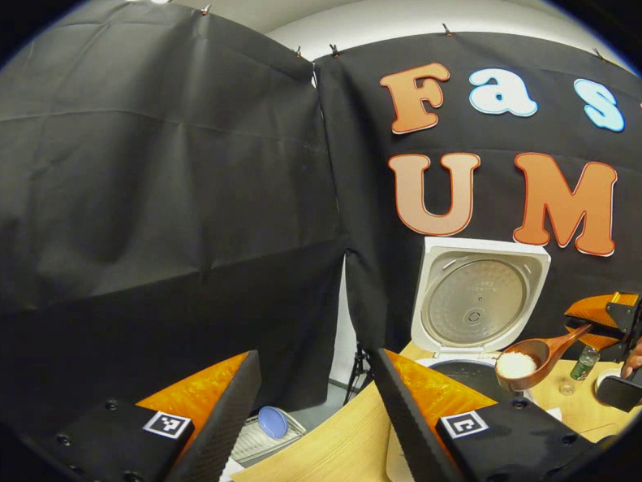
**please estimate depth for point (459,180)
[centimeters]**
Roughly 75.7 cm from the viewpoint.

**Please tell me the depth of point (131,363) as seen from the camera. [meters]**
About 0.396 m.

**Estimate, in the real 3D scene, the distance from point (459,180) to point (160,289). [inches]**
roughly 36.2 in

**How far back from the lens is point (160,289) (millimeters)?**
Roughly 462 mm from the viewpoint.

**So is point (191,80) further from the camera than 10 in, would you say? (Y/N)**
Y

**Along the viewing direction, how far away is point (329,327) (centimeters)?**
It's about 117.1 cm away.

